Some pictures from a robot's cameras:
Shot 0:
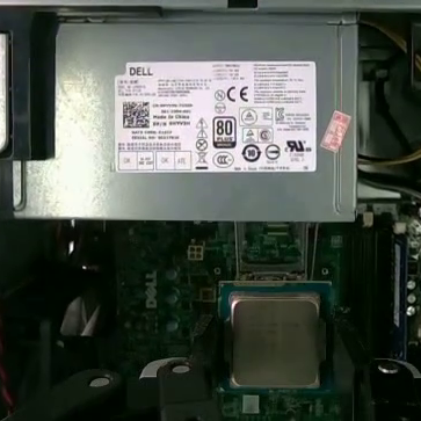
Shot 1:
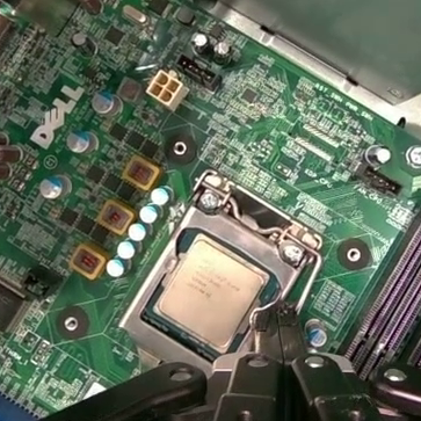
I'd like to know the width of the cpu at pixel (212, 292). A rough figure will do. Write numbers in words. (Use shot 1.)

thirty-one millimetres

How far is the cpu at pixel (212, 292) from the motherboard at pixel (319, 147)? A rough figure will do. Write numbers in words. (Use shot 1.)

sixty-six millimetres

